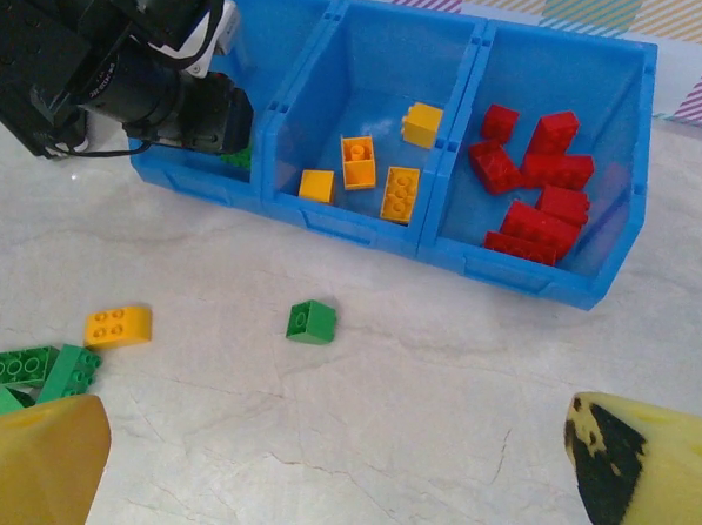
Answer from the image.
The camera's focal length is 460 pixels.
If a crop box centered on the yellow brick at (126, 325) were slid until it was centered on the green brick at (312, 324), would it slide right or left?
right
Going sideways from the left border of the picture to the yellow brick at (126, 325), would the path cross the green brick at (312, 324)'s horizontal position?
no
